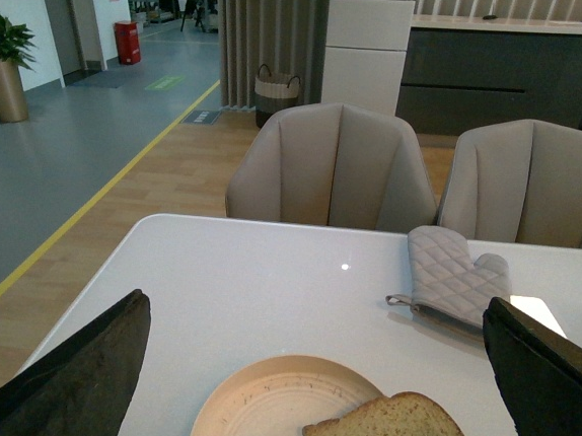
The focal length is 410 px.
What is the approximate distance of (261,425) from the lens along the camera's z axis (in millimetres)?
432

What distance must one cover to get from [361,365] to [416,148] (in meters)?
0.543

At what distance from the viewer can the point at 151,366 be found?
19.80 inches

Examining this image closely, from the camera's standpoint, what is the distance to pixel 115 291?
62.0 cm

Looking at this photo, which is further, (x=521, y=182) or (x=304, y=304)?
(x=521, y=182)

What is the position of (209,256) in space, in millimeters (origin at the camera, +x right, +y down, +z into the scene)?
(-145, 67, 713)

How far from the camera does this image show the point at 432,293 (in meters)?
0.587

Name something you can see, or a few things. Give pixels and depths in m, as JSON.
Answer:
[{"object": "bread", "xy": [390, 431], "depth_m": 0.389}, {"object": "plate", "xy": [259, 408], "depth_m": 0.446}]

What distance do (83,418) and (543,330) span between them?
9.4cm

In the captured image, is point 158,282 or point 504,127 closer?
point 158,282

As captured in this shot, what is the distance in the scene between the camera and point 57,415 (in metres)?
0.064

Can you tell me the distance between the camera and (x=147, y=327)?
0.099 metres

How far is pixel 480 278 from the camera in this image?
0.633m

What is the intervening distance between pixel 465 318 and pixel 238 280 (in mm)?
339

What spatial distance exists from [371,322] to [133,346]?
528 millimetres

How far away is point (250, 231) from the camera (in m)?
0.792

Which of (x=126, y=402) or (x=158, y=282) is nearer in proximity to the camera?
(x=126, y=402)

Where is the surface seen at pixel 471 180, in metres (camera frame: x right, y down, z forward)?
(0.383, -0.078, 0.869)
